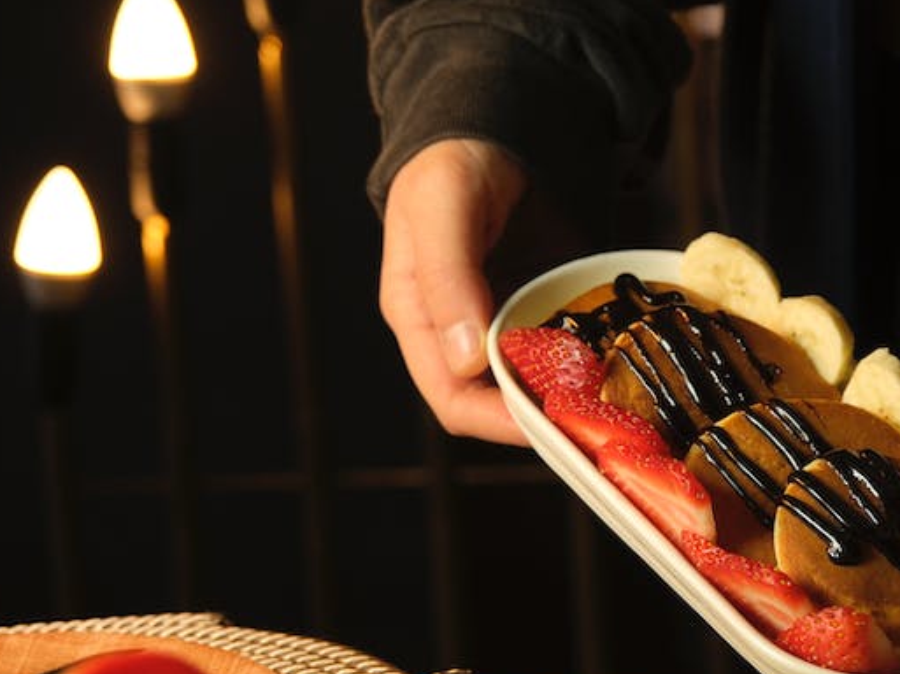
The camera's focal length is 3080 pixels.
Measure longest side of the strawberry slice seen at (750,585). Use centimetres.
approx. 5.0 cm

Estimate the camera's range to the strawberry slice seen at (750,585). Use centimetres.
approx. 107.1 cm

